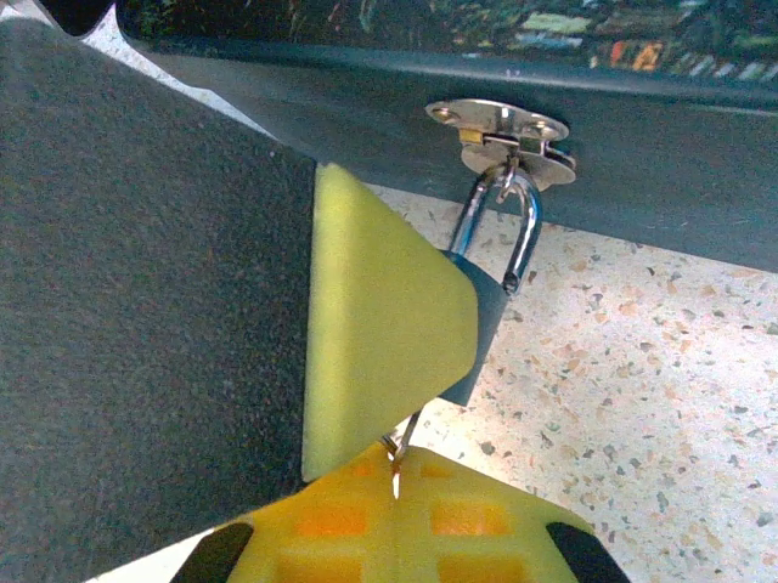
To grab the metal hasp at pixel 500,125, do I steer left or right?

right

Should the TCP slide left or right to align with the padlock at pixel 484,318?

right

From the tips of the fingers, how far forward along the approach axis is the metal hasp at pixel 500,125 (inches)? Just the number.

0.4

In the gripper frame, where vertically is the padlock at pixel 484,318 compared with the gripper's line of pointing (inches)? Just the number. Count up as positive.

+1.3

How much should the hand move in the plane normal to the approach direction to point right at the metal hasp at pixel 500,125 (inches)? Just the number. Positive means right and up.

(+0.6, +2.5)

